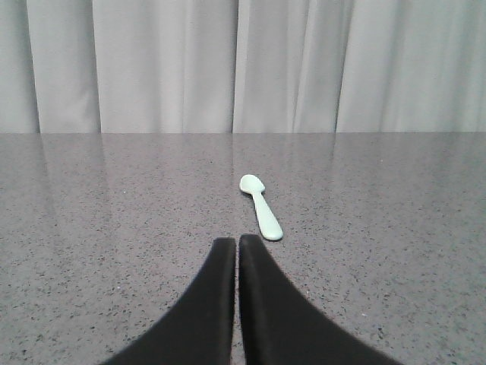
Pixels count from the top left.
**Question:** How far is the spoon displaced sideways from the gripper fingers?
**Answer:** right 2.8 cm

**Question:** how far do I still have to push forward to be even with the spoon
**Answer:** 35.2 cm

